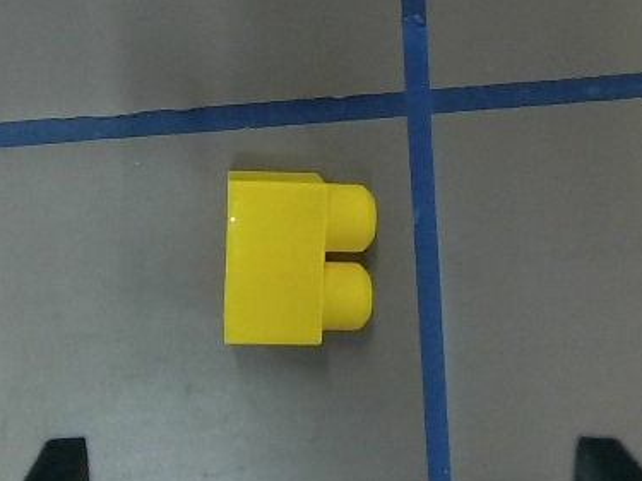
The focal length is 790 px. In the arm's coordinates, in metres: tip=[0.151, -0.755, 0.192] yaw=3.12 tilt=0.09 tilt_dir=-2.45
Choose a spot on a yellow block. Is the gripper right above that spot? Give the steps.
Yellow block: at (288, 295)
Spot straight below the gripper: (287, 297)
Error right in the picture ≈ 0.000 m
Error up in the picture ≈ 0.001 m
Picture right, in the arm's axes = (cos(yaw), sin(yaw)) = (cos(3.12), sin(3.12)) = (-1.000, 0.022)
Picture up, in the arm's axes = (-sin(yaw), cos(yaw)) = (-0.022, -1.000)
Move = error right × picture right + error up × picture up = 0.000 × (-1.000, 0.022) + 0.001 × (-0.022, -1.000) = (0.000, -0.001) m
Target = tip + move = (0.151, -0.755) + (0.000, -0.001) = (0.151, -0.756) m
Length of the move = √(0.000² + (-0.001)²) = 0.001 m
Lined up (within 0.02 m)? 0.001 < 0.02, so yes
